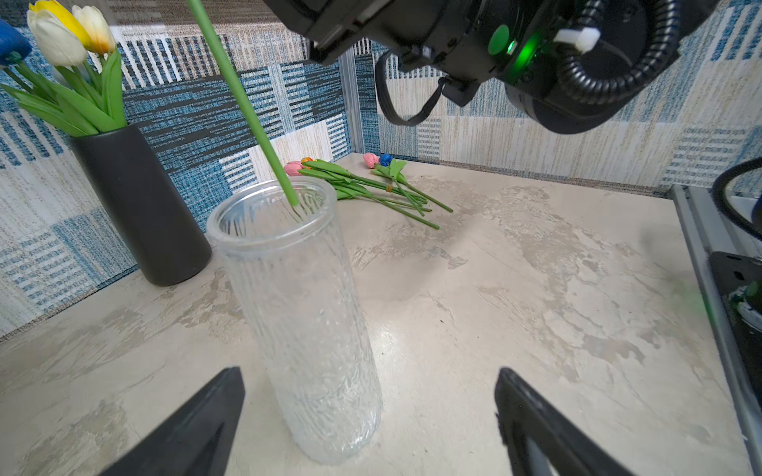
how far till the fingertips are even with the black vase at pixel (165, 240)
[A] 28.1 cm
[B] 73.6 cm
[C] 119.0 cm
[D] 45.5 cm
[A] 28.1 cm
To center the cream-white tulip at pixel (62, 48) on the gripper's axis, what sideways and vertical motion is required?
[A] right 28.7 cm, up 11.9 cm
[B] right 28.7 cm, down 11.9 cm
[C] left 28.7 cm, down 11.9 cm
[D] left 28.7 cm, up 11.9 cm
[D] left 28.7 cm, up 11.9 cm
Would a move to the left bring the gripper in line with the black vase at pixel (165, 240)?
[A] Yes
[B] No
[A] Yes
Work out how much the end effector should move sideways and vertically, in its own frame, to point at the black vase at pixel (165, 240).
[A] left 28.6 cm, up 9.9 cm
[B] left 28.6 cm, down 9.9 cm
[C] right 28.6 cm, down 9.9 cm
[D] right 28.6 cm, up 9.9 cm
[B] left 28.6 cm, down 9.9 cm
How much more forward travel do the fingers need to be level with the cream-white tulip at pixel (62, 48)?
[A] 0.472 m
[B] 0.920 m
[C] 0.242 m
[C] 0.242 m
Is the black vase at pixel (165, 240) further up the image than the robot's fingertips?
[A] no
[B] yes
[B] yes
